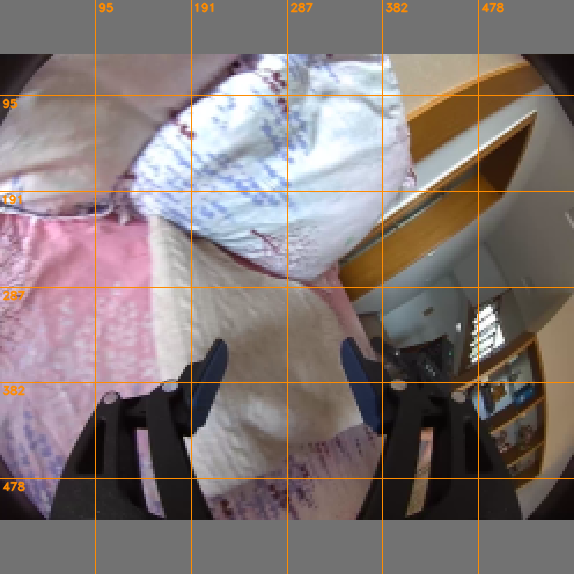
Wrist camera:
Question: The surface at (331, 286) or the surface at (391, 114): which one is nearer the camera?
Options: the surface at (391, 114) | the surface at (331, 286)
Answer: the surface at (391, 114)

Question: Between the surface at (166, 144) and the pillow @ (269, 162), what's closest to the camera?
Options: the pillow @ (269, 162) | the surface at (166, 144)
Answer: the surface at (166, 144)

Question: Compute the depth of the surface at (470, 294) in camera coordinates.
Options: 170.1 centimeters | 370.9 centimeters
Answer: 370.9 centimeters

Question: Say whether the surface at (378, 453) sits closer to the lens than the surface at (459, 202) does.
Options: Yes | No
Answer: Yes

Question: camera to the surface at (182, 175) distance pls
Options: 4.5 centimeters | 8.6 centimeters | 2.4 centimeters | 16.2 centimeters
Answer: 16.2 centimeters

